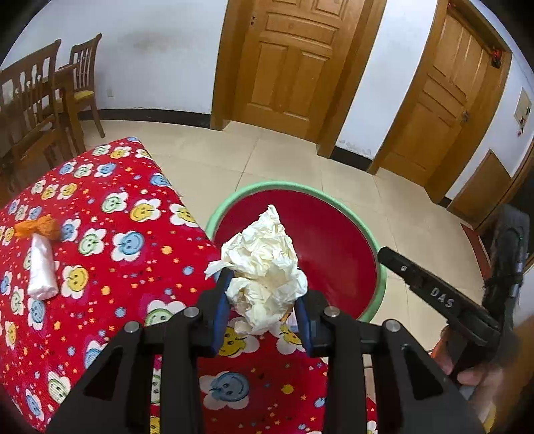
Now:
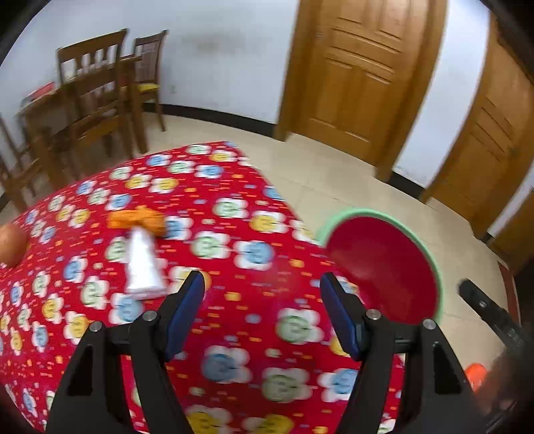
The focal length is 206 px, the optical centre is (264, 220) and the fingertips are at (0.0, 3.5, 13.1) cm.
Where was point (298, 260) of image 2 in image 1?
[167, 246]
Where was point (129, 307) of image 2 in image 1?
[36, 310]
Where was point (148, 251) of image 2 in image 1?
[42, 255]
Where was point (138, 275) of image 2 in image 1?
[34, 278]
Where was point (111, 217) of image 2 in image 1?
[16, 228]
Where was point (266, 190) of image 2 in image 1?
[153, 178]
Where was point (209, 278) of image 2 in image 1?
[86, 274]
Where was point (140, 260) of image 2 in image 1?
[35, 264]
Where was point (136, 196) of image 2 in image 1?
[45, 206]
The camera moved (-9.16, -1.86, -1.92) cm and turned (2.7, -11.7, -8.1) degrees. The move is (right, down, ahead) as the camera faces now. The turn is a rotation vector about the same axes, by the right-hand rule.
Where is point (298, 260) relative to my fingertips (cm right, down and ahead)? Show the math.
In image 1: (167, 246)
Lens distortion: too large to triangulate
Depth ≈ 21.2 cm
Right of the camera = (x - centre x) × depth / focal length = (298 - 264) × 21.2 / 206 = 3.5 cm
Down from the camera = (y - centre y) × depth / focal length = (260 - 220) × 21.2 / 206 = 4.1 cm
From the fingertips = (right, down, depth) - fingertips = (3.5, 4.1, 21.2) - (0.0, 3.5, 13.1) = (3.5, 0.6, 8.1) cm
If I closed now, would that point be between the fingertips? no
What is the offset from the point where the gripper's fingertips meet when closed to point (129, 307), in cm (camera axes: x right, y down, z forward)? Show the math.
In image 1: (36, 310)
Lens distortion: too large to triangulate
Depth ≈ 15.1 cm
Right of the camera ≈ -12.8 cm
Down from the camera ≈ 8.3 cm
From the fingertips = (right, down, depth) - fingertips = (-12.8, 8.3, 15.1) - (0.0, 3.5, 13.1) = (-12.8, 4.8, 2.0) cm
If I closed now, would that point be between the fingertips? no
